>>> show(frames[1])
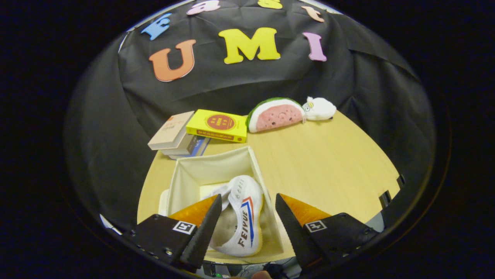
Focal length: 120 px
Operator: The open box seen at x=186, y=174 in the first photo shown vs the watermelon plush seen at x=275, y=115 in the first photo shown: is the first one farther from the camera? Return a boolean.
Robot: False
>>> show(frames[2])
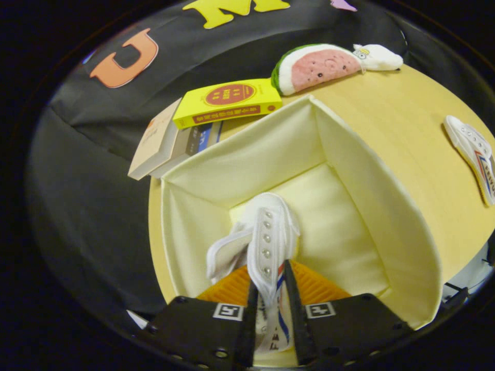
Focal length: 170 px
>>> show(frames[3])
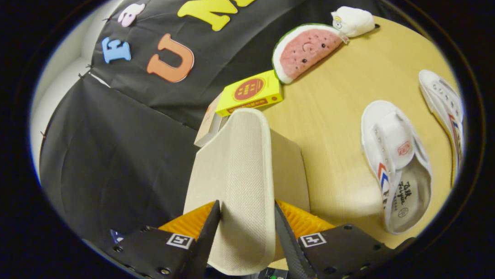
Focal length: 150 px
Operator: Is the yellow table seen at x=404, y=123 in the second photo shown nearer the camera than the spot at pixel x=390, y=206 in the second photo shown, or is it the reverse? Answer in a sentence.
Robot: The spot at pixel x=390, y=206 in the second photo shown is closest.
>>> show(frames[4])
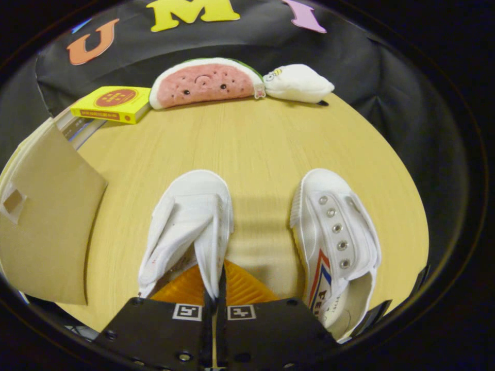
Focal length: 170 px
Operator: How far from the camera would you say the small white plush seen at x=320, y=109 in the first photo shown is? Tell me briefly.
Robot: 549 millimeters or so.
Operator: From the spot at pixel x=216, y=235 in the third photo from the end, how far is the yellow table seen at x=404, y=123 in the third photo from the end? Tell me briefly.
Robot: It comes to 449 millimeters.
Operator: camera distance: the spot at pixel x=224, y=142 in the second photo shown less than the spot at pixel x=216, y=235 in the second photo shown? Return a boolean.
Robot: True
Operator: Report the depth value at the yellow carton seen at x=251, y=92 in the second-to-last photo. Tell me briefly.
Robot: Approximately 508 millimeters.
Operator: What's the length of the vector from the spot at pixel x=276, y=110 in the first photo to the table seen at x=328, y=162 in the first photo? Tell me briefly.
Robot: The distance is about 332 millimeters.
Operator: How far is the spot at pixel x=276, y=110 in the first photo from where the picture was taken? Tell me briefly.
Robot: Close to 526 millimeters.
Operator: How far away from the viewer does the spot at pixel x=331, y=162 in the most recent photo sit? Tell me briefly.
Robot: I'd estimate 261 millimeters.
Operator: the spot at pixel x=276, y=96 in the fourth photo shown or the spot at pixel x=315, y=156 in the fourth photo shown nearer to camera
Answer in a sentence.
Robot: The spot at pixel x=315, y=156 in the fourth photo shown is in front.
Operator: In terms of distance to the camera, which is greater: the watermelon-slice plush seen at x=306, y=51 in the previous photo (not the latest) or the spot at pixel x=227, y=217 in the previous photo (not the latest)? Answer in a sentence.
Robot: The watermelon-slice plush seen at x=306, y=51 in the previous photo (not the latest), it's more distant.
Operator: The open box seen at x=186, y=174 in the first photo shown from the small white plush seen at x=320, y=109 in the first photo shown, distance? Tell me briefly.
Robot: My estimate is 659 millimeters.
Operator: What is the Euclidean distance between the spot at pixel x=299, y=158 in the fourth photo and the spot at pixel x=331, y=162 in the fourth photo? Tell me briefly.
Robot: Just about 62 millimeters.
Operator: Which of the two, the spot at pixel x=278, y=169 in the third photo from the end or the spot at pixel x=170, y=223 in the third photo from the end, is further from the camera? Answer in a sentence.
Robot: The spot at pixel x=278, y=169 in the third photo from the end is the farther one.
